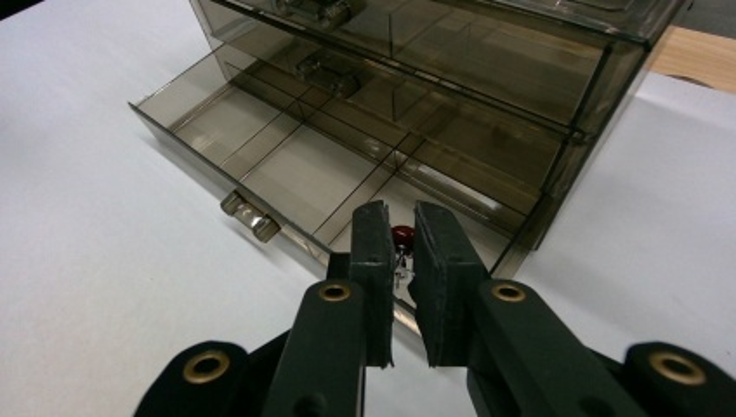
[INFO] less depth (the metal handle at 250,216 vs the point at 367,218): The point at 367,218
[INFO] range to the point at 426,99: 155 mm
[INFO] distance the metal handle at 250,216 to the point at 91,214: 110 mm
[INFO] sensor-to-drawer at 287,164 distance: 223 mm
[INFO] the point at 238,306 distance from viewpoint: 175 mm
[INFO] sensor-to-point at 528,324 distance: 62 mm
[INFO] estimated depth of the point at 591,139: 116 mm
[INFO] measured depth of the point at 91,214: 218 mm
